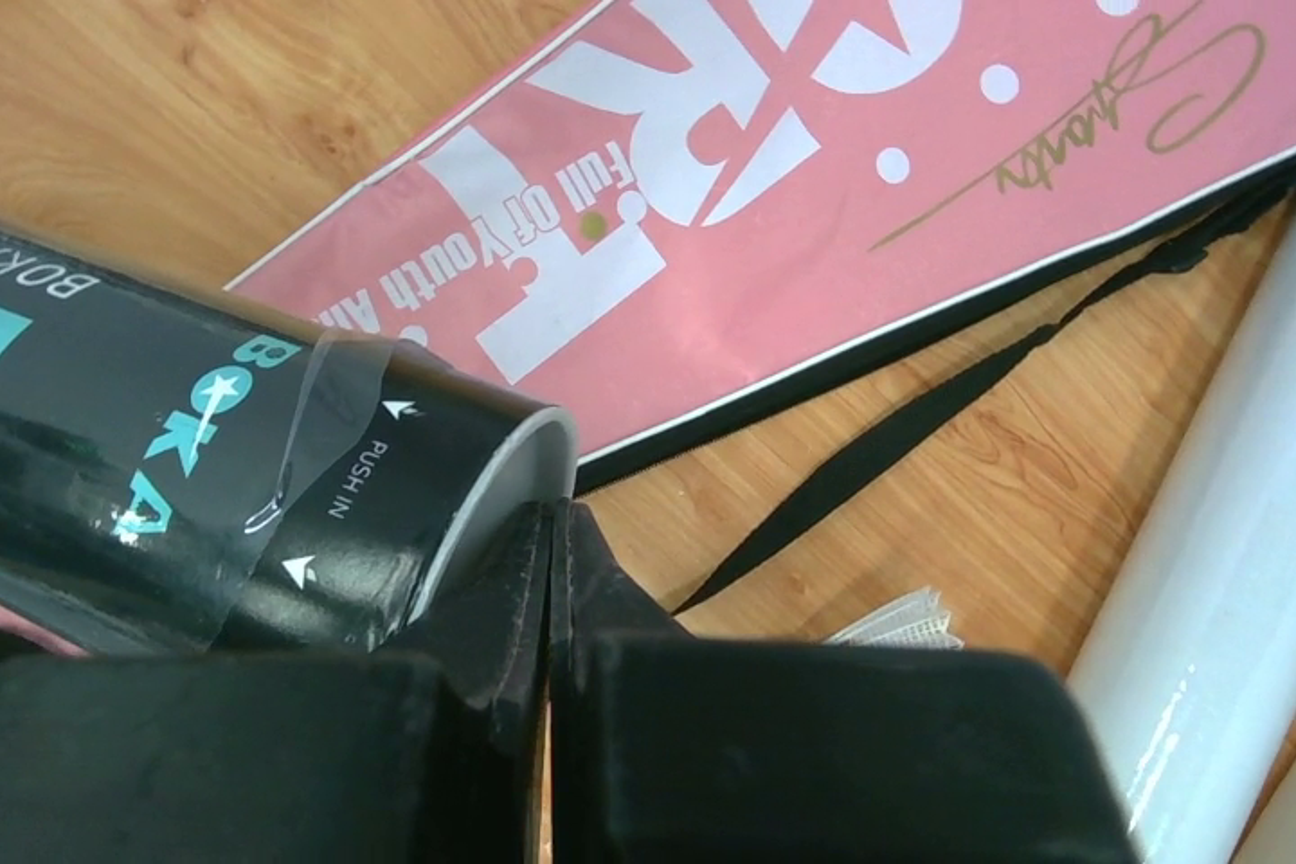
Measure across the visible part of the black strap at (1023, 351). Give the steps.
Physical size ~ 28.5 cm
Opposite edges: (726, 557), (1268, 183)
Size in pixels = sqrt((1268 - 726)**2 + (557 - 183)**2) = 659 px
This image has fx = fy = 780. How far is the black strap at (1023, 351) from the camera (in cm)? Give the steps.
Distance = focal length * physical size / size in pixels = 780 * 28.5 / 659 = 33.7 cm
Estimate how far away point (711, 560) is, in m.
0.330
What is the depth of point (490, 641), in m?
0.081
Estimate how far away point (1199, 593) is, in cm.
29.2
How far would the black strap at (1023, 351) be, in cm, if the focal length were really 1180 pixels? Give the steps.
Distance = focal length * physical size / size in pixels = 1180 * 28.5 / 659 = 51.0 cm
